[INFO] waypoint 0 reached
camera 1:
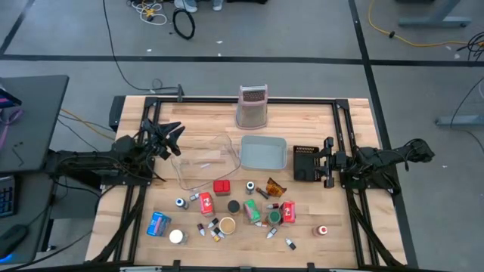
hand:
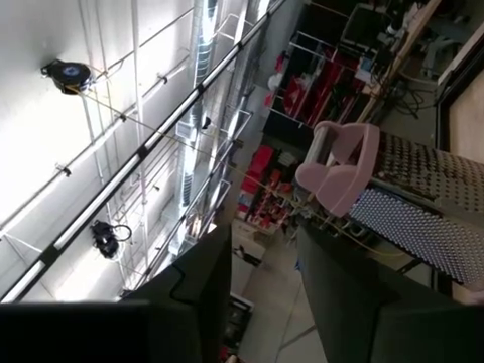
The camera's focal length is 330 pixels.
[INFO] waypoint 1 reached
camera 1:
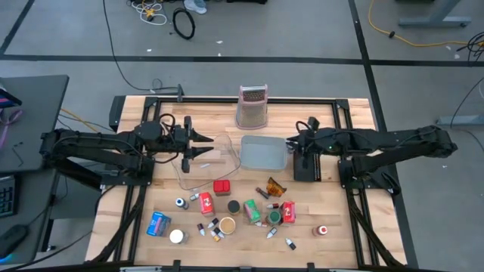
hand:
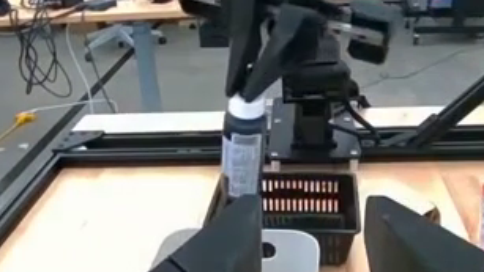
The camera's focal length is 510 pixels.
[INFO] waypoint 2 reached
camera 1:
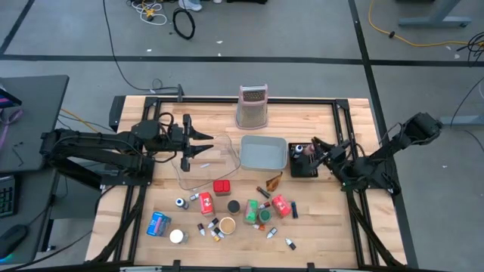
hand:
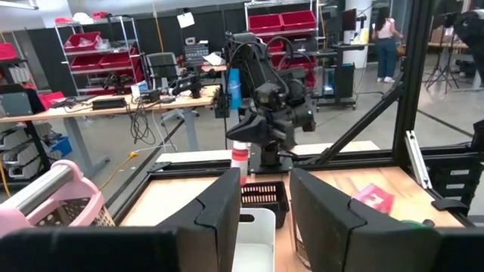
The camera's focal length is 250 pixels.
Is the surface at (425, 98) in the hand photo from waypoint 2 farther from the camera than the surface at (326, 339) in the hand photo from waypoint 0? Yes.
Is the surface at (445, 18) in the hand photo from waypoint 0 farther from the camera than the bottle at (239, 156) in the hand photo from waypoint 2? Yes.
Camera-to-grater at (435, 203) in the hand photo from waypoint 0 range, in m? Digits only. 0.33
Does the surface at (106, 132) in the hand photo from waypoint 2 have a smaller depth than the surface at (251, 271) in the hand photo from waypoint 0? Yes.
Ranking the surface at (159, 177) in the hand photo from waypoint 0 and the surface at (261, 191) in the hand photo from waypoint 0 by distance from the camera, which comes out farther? surface at (159, 177) in the hand photo from waypoint 0
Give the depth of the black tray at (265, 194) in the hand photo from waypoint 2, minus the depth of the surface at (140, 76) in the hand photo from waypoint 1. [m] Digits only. -1.91
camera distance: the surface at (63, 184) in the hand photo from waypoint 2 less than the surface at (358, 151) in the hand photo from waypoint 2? Yes.
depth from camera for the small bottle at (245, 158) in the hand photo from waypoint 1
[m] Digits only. 0.44
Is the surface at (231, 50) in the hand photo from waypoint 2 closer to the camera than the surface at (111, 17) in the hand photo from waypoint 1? Yes.
